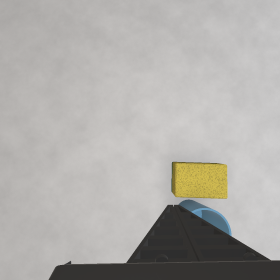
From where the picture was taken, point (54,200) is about 31.7 cm away.
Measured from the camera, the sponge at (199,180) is 28.3 cm away.
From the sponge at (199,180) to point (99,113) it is 24.3 cm.
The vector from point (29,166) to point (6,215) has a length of 10.7 cm.
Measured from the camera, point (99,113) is 33.0 cm away.
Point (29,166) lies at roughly 32.3 cm from the camera.
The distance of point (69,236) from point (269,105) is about 50.1 cm.
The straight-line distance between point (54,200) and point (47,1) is 44.5 cm.
